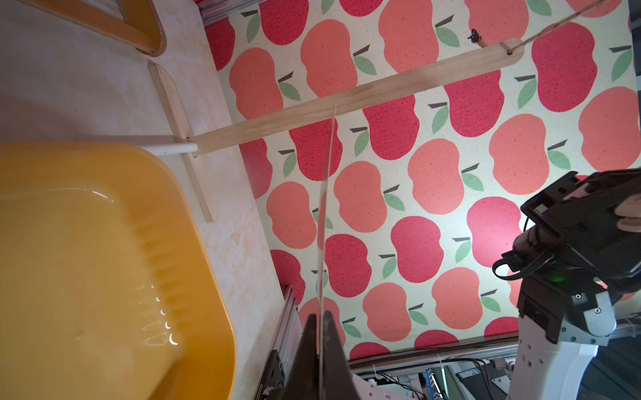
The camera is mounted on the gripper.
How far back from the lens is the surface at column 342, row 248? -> 64.1 centimeters
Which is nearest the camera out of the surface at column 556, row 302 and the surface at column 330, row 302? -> the surface at column 556, row 302
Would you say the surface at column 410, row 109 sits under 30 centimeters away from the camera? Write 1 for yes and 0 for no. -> 0
